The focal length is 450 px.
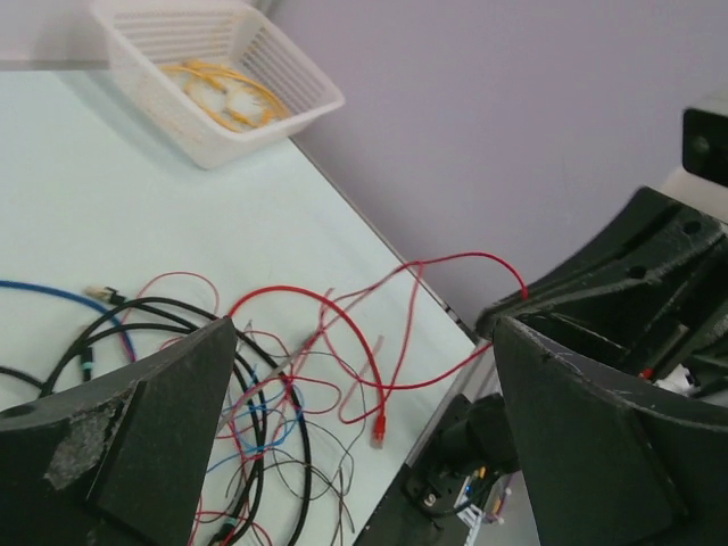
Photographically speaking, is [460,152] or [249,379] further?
[460,152]

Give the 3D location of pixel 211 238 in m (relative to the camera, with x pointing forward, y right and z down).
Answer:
(0.587, -0.208, -0.050)

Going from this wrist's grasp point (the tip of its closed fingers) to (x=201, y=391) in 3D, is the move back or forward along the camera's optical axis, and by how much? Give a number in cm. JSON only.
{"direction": "back", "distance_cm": 3.0}

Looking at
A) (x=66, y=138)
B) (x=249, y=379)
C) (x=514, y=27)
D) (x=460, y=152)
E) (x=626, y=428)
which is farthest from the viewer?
(x=460, y=152)

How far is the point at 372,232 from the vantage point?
80.4cm

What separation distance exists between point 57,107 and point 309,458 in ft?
1.771

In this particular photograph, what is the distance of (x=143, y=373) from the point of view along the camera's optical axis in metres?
0.096

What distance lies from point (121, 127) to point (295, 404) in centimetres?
44.3

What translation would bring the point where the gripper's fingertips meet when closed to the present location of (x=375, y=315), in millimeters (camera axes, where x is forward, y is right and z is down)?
(539, 14, 43)

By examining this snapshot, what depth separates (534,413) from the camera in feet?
0.377

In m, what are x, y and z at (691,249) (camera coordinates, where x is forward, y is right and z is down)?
(0.209, 0.154, -0.013)

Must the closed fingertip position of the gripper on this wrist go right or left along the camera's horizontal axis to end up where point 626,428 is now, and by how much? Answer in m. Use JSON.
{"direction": "right", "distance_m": 0.045}

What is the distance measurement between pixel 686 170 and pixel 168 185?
1.874 feet

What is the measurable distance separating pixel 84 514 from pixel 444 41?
77.4 centimetres

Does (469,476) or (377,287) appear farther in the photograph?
(377,287)

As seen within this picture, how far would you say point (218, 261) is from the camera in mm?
574

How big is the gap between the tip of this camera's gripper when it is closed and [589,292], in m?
0.131

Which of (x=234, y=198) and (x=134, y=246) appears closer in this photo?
(x=134, y=246)

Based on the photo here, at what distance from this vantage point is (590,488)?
8.6 cm

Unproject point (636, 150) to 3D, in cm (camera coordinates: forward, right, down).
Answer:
(63.0, 38.4, -18.0)

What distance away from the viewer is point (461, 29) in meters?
0.685

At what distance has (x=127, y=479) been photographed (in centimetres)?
8.4

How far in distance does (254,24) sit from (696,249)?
2.746ft

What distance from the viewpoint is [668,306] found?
22.2cm

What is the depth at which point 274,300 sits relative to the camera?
59.0cm

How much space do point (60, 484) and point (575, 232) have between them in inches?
29.93

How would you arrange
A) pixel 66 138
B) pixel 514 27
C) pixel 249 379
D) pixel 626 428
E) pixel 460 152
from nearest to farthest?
pixel 626 428
pixel 249 379
pixel 66 138
pixel 514 27
pixel 460 152
